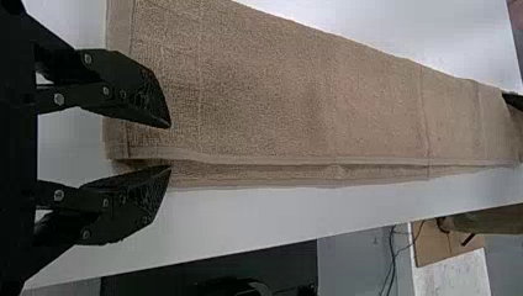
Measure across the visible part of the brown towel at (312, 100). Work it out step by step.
True size: about 17.5 cm
Edges: (312, 28), (312, 183)
Apparent size = 183 - 28 = 155 px
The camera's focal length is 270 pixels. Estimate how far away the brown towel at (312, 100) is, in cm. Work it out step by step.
Distance from the camera = focal length * true size / apparent size = 270 * 17.5 / 155 = 30.5 cm
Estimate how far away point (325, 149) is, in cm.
28.6
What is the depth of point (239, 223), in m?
0.234
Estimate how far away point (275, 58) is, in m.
0.273
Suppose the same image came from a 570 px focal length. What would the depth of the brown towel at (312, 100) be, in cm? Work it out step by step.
Distance from the camera = focal length * true size / apparent size = 570 * 17.5 / 155 = 64.4 cm
